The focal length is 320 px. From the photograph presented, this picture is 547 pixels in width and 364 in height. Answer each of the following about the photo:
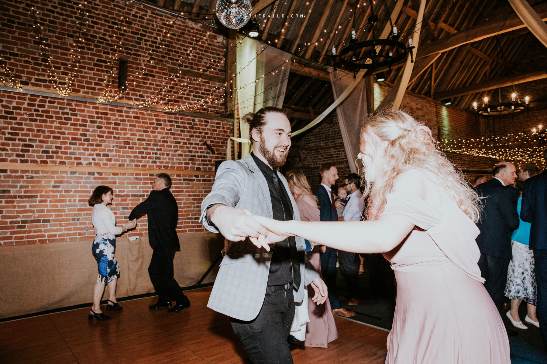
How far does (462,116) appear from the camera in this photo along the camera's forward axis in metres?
12.0

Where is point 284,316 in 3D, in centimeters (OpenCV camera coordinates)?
(5, 66, 159)

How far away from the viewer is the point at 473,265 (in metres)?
1.05

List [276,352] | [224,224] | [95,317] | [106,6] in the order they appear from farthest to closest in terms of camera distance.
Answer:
[106,6], [95,317], [276,352], [224,224]

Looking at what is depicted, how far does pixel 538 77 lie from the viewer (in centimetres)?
941

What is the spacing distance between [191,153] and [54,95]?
211cm

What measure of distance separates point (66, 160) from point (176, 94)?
6.50 ft

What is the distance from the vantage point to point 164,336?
3527 mm

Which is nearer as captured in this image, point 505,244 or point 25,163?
point 505,244

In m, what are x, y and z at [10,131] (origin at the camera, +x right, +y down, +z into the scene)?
(-3.48, -0.66, 4.29)

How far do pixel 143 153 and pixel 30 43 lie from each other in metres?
2.05

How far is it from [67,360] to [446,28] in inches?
417

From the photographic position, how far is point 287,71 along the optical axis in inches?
233

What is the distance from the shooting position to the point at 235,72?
593 cm

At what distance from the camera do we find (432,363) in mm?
994

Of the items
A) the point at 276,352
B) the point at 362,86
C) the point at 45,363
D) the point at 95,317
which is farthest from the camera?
the point at 362,86

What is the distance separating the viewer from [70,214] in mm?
4645

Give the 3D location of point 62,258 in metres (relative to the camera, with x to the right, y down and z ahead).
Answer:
(-2.94, 1.07, 4.54)

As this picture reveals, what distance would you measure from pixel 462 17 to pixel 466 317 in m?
10.7

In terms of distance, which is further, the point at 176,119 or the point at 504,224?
the point at 176,119

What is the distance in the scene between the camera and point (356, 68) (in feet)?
16.9

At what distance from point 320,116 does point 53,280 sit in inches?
188

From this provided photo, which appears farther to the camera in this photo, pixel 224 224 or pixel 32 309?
pixel 32 309
